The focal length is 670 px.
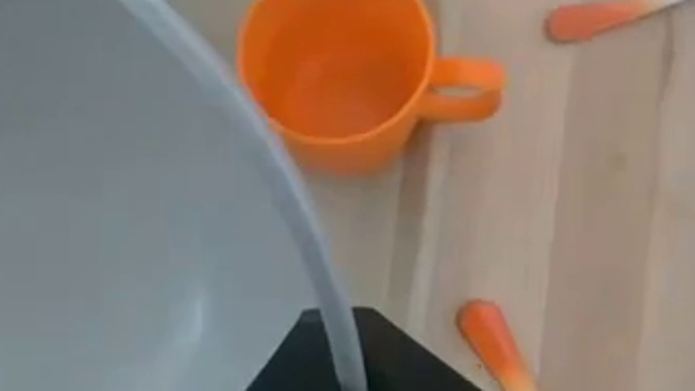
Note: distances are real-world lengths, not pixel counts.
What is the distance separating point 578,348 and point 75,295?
297 mm

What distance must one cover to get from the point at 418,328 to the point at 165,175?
0.263 metres

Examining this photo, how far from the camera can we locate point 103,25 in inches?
4.03

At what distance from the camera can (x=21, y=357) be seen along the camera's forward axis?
132 millimetres

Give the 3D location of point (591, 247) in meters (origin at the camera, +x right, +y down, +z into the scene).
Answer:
(0.129, 0.029, 0.369)

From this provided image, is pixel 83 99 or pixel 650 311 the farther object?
pixel 650 311

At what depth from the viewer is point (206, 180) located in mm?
113

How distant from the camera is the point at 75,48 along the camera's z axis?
10.6 centimetres

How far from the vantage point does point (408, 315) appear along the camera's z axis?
35.8 centimetres

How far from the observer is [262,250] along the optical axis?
11.5 centimetres

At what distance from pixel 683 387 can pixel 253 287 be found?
1.027 ft

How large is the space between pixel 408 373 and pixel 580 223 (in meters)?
0.315

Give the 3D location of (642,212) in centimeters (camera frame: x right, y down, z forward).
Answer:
(15.6, 1.0, 37.1)

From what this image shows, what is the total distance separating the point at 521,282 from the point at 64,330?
28.2 centimetres

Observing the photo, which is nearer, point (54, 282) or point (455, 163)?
point (54, 282)

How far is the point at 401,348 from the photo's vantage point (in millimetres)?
88

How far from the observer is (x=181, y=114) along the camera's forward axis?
0.108 meters

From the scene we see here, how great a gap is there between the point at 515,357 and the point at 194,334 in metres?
0.266

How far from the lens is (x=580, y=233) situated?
37.1cm

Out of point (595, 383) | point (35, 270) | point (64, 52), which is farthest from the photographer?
point (595, 383)

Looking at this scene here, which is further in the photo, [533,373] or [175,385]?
[533,373]

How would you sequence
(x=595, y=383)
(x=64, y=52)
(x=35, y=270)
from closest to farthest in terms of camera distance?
(x=64, y=52) < (x=35, y=270) < (x=595, y=383)

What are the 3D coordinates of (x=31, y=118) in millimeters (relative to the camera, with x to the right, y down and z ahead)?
(-57, -14, 114)
